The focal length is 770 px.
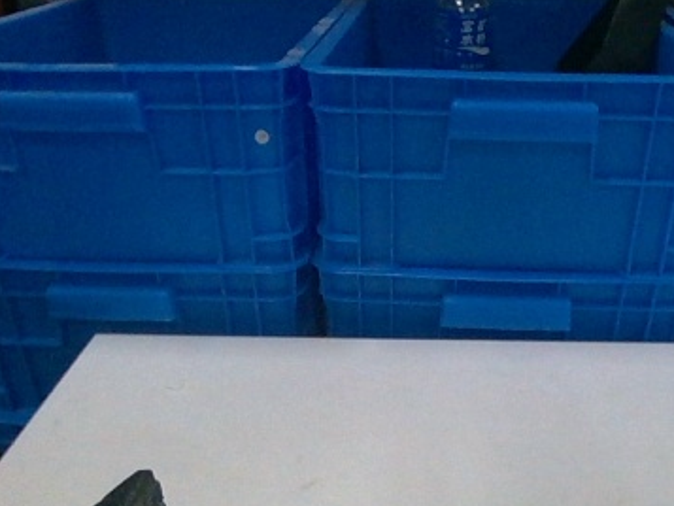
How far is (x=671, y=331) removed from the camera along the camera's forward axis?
60.5 cm

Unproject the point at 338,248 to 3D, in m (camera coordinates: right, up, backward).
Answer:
(0.002, 0.003, -0.610)

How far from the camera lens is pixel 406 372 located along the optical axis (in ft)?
1.855

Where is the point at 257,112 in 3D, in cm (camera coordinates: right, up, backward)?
(-5.5, 9.9, -56.3)

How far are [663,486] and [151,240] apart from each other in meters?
0.413

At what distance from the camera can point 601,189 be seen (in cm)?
55.9

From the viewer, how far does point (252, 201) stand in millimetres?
593

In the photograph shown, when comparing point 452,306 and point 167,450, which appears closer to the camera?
point 167,450

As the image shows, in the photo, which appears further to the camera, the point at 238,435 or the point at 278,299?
the point at 278,299

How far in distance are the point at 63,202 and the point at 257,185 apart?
0.490ft

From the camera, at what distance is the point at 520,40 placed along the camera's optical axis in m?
0.899

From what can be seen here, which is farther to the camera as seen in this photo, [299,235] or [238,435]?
[299,235]

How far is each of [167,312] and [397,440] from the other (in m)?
0.231

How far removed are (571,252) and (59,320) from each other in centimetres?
41.9

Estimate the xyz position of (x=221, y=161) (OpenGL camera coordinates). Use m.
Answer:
(-0.083, 0.066, -0.581)

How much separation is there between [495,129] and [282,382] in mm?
238

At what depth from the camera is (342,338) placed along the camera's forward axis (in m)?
0.647

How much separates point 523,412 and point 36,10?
23.98 inches

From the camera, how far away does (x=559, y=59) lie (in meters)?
0.903

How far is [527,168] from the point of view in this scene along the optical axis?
55.8 cm

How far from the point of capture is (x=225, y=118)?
0.566 metres
